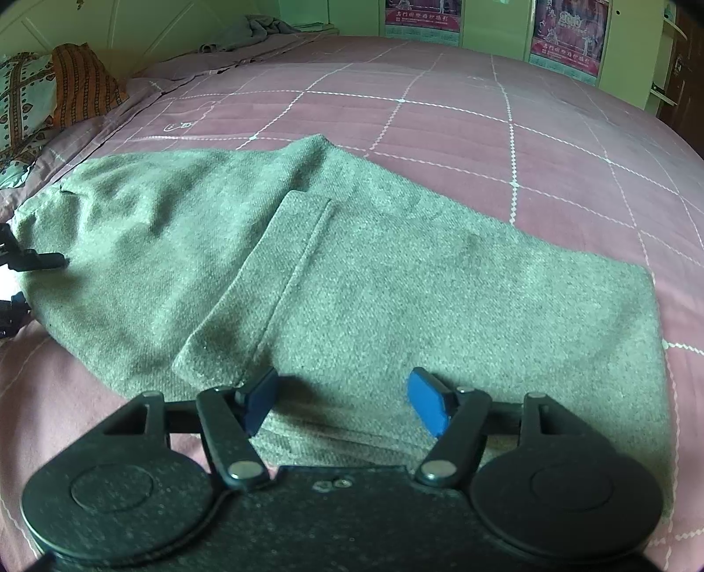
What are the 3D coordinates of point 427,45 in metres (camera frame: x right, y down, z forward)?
(0.269, -0.901, 0.861)

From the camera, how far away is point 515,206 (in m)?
0.244

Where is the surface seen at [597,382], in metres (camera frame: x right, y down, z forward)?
(0.122, 0.039, 0.125)

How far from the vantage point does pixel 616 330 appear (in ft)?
0.451

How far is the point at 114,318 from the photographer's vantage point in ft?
0.586

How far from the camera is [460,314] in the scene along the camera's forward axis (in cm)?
15.2

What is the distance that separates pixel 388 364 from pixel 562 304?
0.101m

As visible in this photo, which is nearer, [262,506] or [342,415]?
[262,506]

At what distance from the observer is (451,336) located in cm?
14.7

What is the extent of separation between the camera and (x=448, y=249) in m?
0.173

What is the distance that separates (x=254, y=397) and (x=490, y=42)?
1901 mm

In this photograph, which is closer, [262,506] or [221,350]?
[262,506]

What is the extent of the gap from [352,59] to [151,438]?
919 millimetres

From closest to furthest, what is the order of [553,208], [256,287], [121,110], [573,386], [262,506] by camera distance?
[262,506] < [573,386] < [256,287] < [553,208] < [121,110]

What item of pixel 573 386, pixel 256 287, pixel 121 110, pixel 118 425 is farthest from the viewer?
pixel 121 110

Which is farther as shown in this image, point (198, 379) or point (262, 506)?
point (198, 379)

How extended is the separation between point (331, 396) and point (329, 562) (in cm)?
9.8

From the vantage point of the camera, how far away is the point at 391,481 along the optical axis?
2.22 inches

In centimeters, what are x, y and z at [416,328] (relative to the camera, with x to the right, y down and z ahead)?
(3.0, 1.1, 15.0)

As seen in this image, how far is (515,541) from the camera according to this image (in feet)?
0.120

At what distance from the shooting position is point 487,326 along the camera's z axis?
0.486 ft

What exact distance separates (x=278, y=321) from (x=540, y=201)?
0.246 meters

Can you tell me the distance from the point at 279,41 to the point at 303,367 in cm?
125.3
